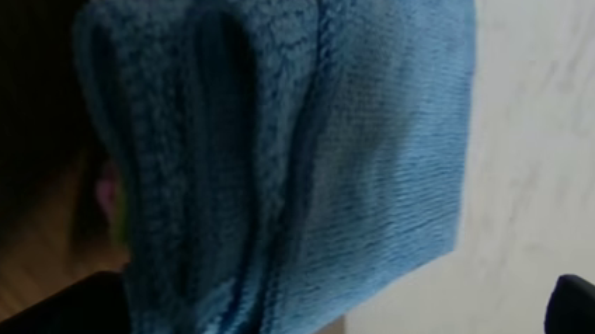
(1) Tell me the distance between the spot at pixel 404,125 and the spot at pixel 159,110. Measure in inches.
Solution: Roughly 2.8 in in a straight line.
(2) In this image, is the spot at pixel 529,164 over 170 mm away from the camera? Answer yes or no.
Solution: Yes.
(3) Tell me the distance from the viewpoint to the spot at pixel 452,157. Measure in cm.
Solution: 16.5 cm or so.
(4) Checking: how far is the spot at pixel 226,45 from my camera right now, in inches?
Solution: The spot at pixel 226,45 sits about 3.4 in away.
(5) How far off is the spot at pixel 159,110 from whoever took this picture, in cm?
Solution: 8.4 cm or so.
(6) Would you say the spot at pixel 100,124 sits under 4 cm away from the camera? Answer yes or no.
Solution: No.
